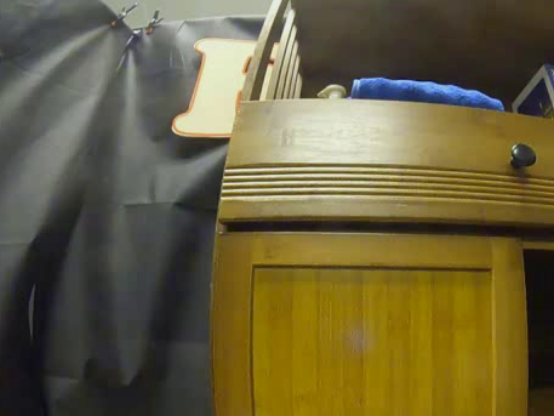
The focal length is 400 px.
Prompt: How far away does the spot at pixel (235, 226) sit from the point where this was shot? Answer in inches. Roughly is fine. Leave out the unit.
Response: 13

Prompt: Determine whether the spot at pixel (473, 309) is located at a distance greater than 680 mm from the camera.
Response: No.

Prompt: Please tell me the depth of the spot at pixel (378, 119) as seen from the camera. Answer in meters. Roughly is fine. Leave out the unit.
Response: 0.36

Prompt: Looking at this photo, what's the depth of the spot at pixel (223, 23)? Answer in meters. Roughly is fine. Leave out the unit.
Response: 0.93

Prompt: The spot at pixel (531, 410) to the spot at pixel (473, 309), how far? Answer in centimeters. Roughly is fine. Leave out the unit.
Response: 24

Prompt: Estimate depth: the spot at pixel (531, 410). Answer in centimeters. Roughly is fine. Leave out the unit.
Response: 33

